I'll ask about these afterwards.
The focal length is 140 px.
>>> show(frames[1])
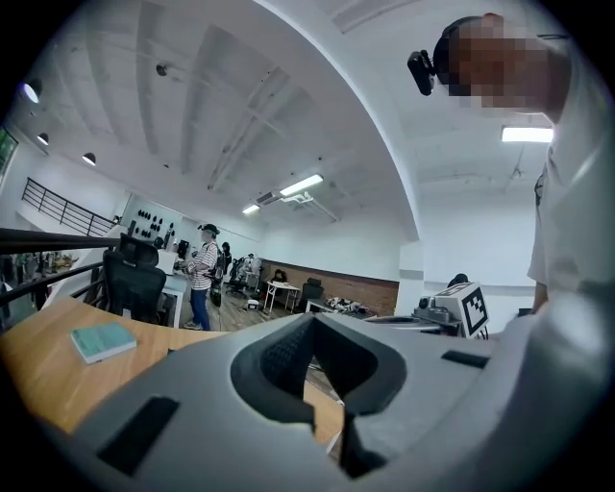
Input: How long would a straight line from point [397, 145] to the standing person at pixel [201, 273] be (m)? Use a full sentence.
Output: A string stretched from point [397, 145] to the standing person at pixel [201, 273] would measure 2.72 m.
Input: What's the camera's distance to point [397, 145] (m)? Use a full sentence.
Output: Point [397, 145] sits 1.09 m from the camera.
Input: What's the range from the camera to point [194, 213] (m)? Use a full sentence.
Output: Seen from the camera, point [194, 213] lies at a depth of 4.56 m.
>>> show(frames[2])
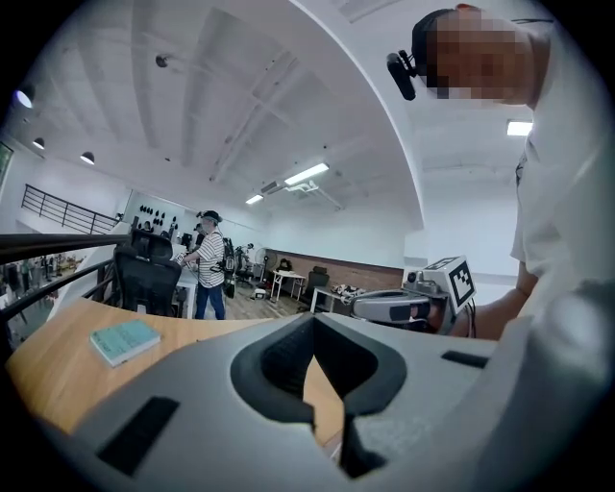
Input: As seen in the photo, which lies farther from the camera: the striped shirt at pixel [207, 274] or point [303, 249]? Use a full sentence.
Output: Between the striped shirt at pixel [207, 274] and point [303, 249], the more distant from the lens is point [303, 249].
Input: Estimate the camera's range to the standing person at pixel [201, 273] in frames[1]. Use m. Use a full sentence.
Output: Looking through the camera, the standing person at pixel [201, 273] in frames[1] is about 1.71 m away.
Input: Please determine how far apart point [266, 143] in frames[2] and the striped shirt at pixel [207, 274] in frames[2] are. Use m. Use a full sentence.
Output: As the crow flies, point [266, 143] in frames[2] to the striped shirt at pixel [207, 274] in frames[2] is 2.82 m.
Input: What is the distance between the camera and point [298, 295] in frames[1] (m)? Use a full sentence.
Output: Point [298, 295] in frames[1] is at a depth of 4.11 m.
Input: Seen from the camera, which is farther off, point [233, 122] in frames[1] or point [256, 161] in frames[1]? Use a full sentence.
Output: As for point [233, 122] in frames[1] and point [256, 161] in frames[1], the farther away is point [256, 161] in frames[1].
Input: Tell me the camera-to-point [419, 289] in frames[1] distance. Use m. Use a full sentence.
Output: From the lens, point [419, 289] in frames[1] is about 2.06 m away.
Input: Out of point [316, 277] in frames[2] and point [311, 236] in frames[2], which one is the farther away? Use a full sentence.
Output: Comparing how far point [316, 277] in frames[2] and point [311, 236] in frames[2] are from the camera, the farther is point [311, 236] in frames[2].
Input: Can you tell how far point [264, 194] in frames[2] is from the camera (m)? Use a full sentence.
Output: From where the picture was taken, point [264, 194] in frames[2] is about 3.87 m away.
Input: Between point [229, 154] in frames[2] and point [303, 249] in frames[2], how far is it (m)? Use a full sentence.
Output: The distance separating point [303, 249] in frames[2] and point [229, 154] in frames[2] is roughly 3.35 m.
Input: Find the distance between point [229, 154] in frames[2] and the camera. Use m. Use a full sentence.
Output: Along the camera's viewing axis, point [229, 154] in frames[2] is 3.05 m out.
